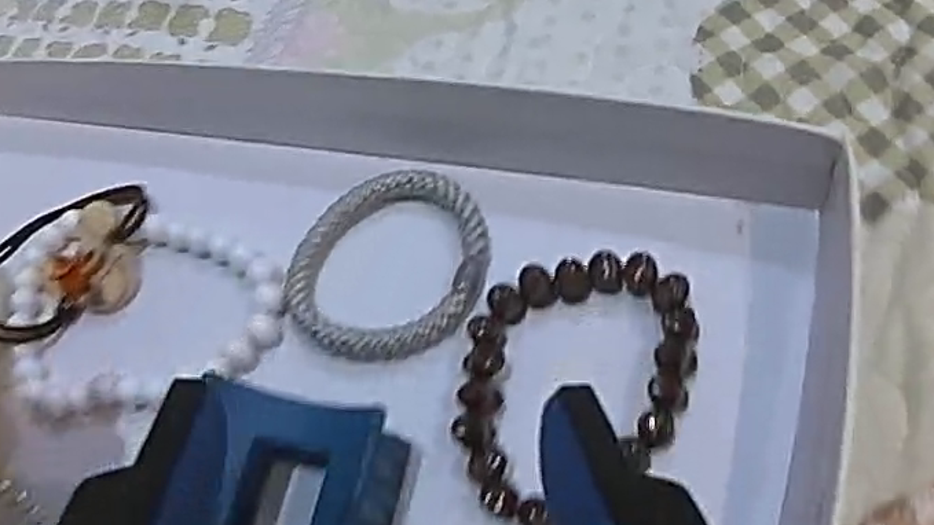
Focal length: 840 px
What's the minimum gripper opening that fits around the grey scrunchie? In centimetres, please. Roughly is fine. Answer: approx. 6 centimetres
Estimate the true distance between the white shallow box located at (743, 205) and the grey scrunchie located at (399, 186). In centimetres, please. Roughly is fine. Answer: approx. 10 centimetres
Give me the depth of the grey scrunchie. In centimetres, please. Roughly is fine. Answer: approx. 25 centimetres
